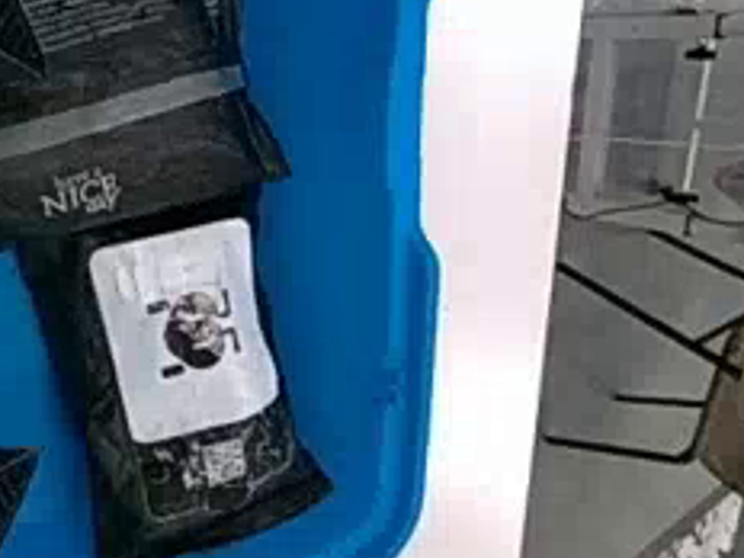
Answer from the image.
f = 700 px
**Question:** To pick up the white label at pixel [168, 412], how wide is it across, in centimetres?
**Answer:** ~5.0 centimetres

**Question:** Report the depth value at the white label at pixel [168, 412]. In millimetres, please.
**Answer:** ~224 millimetres

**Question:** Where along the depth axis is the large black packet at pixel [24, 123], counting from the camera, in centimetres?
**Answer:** ~18.0 centimetres

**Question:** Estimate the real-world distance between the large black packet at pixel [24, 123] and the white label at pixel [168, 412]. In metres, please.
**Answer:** ~0.100 metres

